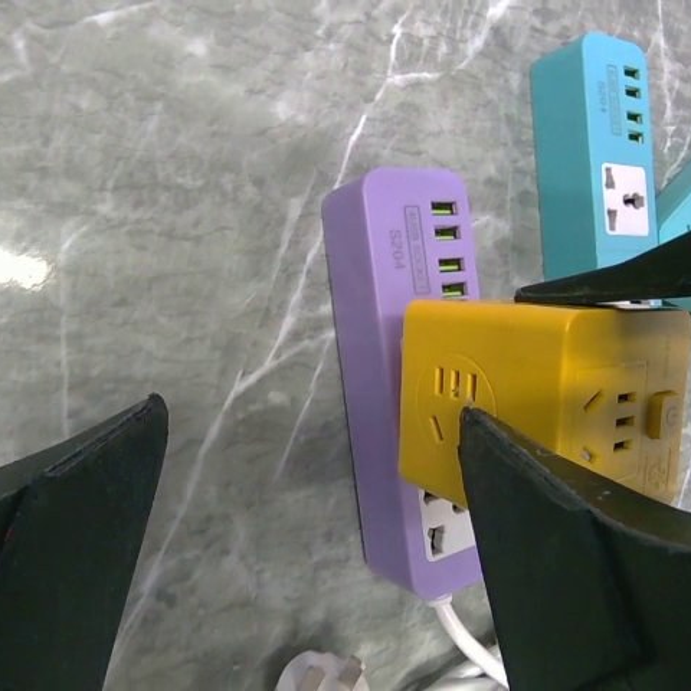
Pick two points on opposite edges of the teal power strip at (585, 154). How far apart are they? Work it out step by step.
True size: about 5.7 cm
Edges: (536, 158), (651, 150)
Size in pixels = sqrt((651 - 536)^2 + (158 - 150)^2) = 115 px
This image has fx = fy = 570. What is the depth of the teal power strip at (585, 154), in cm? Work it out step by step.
Distance = focal length * true size / size in pixels = 570 * 5.7 / 115 = 28.3 cm
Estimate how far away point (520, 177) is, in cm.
27.7
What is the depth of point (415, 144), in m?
0.246
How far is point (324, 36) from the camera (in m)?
0.225
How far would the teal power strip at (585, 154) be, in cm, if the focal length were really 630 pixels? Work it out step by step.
Distance = focal length * true size / size in pixels = 630 * 5.7 / 115 = 31.2 cm
